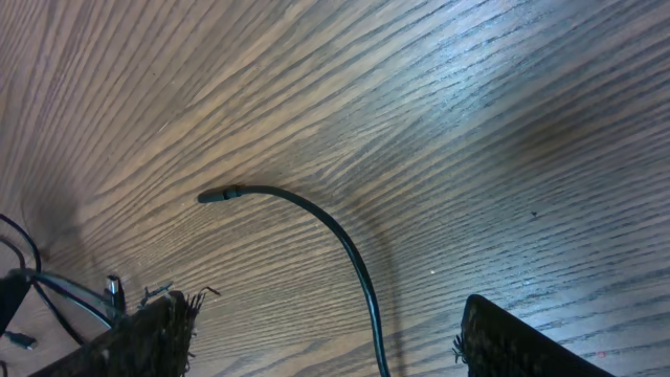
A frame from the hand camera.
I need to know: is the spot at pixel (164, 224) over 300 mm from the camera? no
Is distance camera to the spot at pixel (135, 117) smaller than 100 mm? no
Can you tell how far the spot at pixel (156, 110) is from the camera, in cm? 21.6
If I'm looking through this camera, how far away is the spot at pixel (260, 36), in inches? 6.7
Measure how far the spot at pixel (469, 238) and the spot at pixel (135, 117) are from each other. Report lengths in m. 0.218
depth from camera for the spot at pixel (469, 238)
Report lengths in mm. 151
